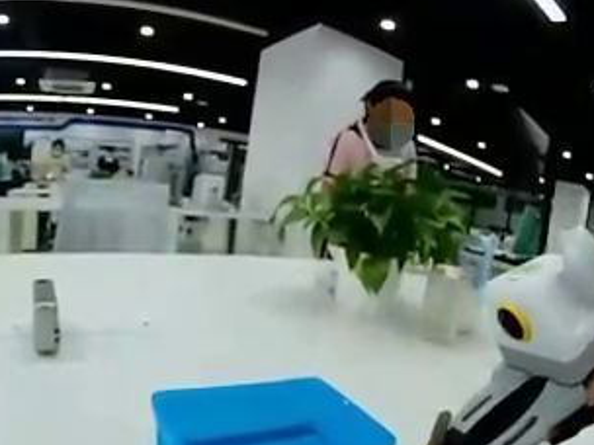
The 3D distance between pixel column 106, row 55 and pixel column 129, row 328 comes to 4.51 meters.
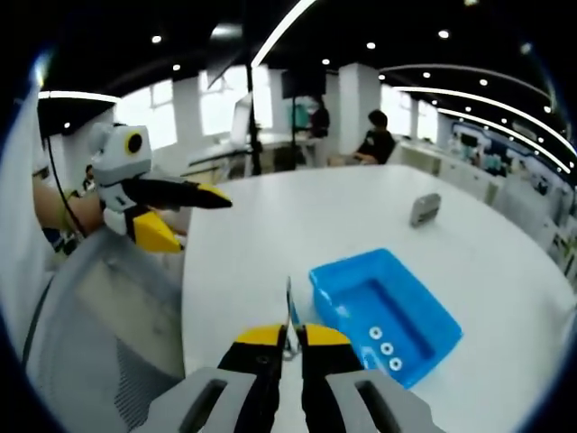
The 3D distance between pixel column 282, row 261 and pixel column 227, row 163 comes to 2.08 meters.
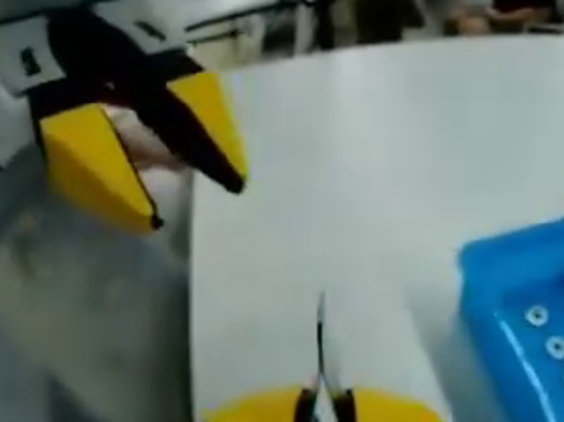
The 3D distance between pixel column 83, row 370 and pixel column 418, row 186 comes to 0.32 meters.
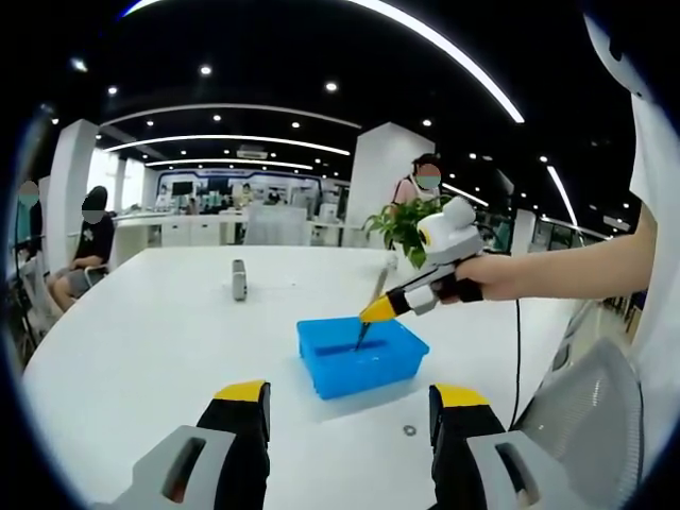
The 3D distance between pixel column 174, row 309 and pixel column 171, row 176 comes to 5.50 meters.
